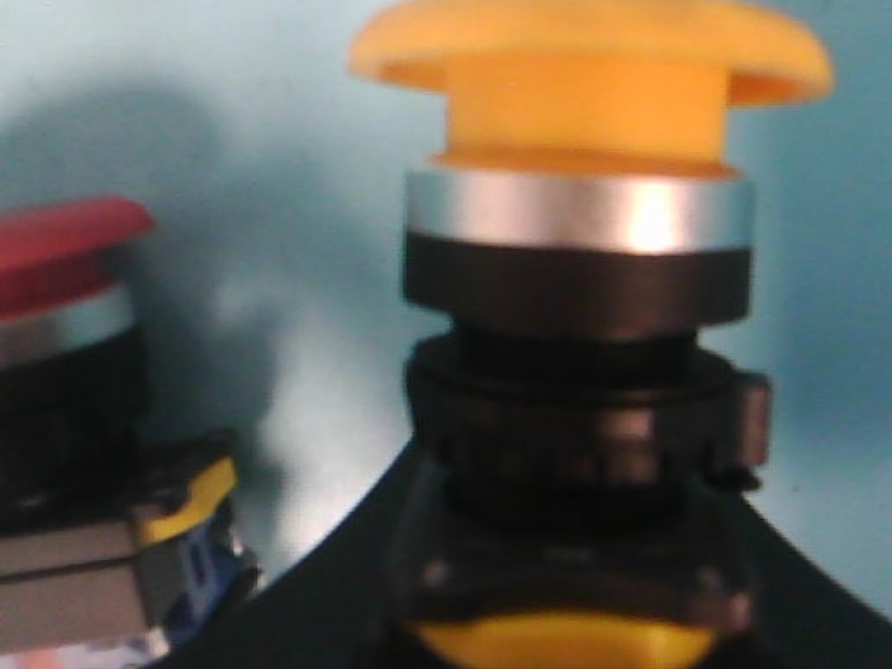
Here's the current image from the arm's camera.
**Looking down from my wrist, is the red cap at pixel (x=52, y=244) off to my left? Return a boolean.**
True

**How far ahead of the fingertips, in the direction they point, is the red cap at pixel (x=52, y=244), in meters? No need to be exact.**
0.02 m from the fingertips.

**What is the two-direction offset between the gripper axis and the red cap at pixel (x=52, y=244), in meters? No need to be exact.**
You'd move 0.07 m left and 0.03 m up.

